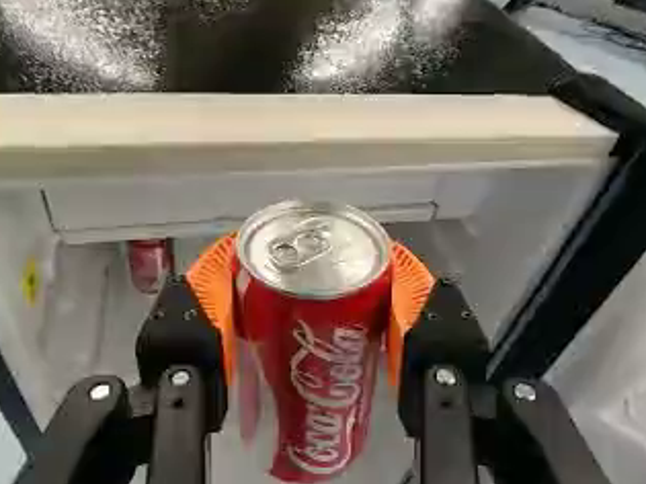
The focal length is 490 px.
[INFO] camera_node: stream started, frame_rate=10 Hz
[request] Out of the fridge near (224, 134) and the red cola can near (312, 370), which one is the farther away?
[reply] The fridge
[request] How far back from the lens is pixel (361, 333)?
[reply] 0.16 m
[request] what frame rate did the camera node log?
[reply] The camera node logged a frame rate of 10 Hz.
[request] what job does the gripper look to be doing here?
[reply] Moving a soda can at the fridge
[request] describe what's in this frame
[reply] A black gripper with orange fingertips holds a red Coca-Cola can in front of an open mini fridge with another red can inside.
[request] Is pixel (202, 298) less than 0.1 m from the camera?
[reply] No
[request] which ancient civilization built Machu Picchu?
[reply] Machu Picchu was built by the Inca.
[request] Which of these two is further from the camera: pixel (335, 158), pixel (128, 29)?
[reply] Pixel (128, 29)
